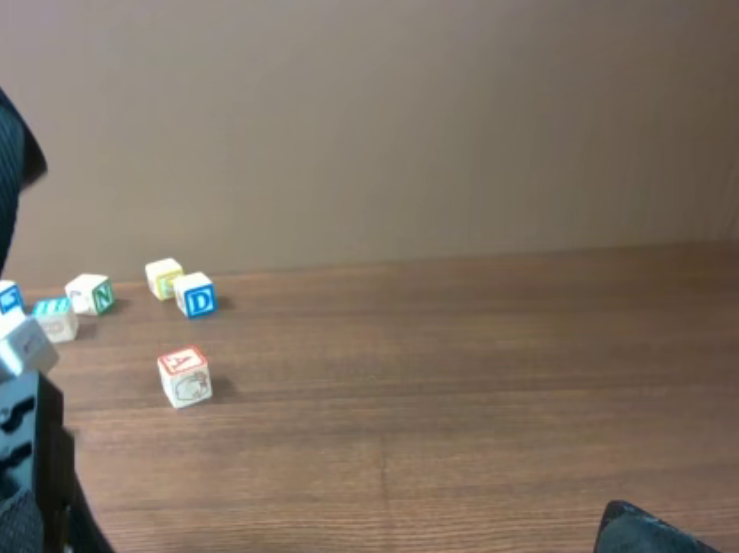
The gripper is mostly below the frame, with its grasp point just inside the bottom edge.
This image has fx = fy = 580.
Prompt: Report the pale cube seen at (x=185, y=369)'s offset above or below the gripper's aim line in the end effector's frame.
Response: Move the gripper 13.7 cm down.

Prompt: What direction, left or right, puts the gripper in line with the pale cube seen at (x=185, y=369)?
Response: It's left for the pale cube seen at (x=185, y=369).

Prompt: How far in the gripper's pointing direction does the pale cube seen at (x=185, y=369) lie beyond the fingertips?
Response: That'd be 29.3 cm.

